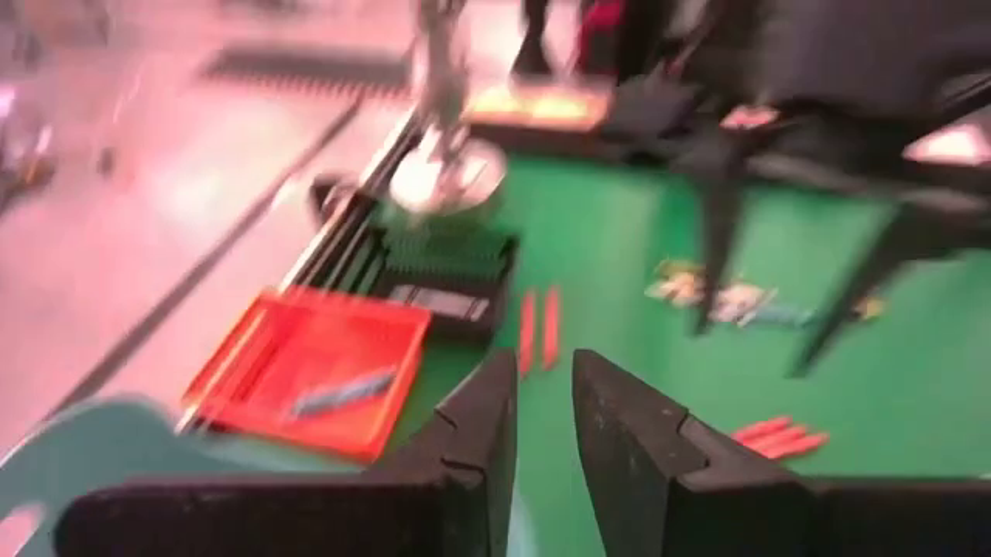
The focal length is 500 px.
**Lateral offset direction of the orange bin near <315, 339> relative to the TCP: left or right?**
Going by the photo, left.

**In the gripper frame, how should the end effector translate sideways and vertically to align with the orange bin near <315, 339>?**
Move 0.174 meters left and 0.142 meters down.

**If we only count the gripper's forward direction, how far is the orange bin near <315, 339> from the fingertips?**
The orange bin near <315, 339>: 0.301 meters.

